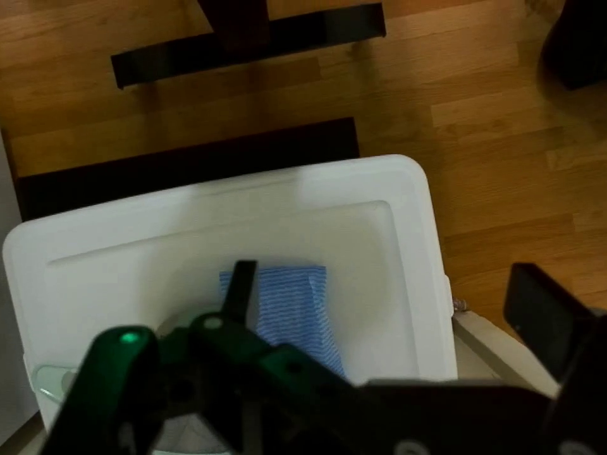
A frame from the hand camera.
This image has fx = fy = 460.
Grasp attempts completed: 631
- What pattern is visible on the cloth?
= The cloth has a pattern of thin, light stripes.
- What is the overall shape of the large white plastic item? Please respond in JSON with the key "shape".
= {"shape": "rectangle with rounded corners"}
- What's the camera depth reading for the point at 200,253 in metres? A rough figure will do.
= 0.62
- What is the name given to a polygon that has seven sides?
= A heptagon
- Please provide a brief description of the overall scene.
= The photo looks down on a white plastic surface with a raised rim, on which a folded blue cloth rests. Dark gripper parts, one with a small green light, cover much of the lower part of the view. A wooden floor and several dark objects are visible around the white surface.
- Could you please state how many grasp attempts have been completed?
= 631 grasp attempts
